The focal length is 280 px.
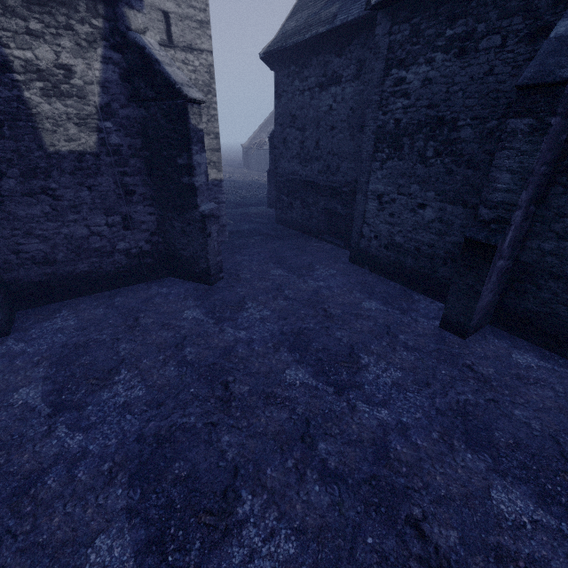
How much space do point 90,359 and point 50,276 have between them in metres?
3.24

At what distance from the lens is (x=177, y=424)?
14.5 ft

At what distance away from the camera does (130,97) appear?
6.89 m

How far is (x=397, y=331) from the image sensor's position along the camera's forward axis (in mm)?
6609

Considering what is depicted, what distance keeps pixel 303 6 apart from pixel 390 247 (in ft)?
32.7

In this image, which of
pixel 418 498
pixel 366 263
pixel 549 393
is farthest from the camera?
pixel 366 263

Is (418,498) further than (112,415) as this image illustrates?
No

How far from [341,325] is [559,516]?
4.31 meters

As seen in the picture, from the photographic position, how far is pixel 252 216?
647 inches

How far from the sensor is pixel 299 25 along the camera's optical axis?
34.1 ft

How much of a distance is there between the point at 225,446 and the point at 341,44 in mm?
11511

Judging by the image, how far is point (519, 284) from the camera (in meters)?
6.16

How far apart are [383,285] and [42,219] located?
9.22m

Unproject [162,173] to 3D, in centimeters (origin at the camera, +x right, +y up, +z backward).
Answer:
(-321, 293, -752)

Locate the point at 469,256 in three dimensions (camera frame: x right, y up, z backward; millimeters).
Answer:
(3770, 567, -5758)

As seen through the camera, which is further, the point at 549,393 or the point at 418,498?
the point at 549,393

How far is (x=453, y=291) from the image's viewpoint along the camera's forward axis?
623 cm

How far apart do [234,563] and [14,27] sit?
9577mm

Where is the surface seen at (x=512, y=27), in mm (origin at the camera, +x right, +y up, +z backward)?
(4231, 4757, -5258)

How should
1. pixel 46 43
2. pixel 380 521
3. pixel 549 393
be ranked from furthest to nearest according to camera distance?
1. pixel 46 43
2. pixel 549 393
3. pixel 380 521

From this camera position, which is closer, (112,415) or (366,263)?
(112,415)

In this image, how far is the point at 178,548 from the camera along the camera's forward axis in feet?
10.1

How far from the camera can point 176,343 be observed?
20.3ft
